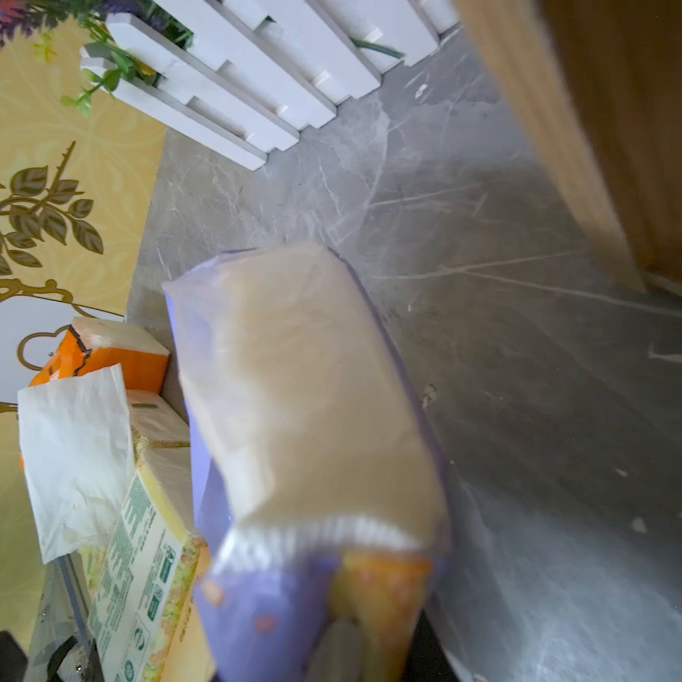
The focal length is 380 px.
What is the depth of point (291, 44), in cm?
20.3
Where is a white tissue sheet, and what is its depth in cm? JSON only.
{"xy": [71, 413], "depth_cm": 27.1}
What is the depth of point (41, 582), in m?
0.51
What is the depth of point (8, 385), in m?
0.46
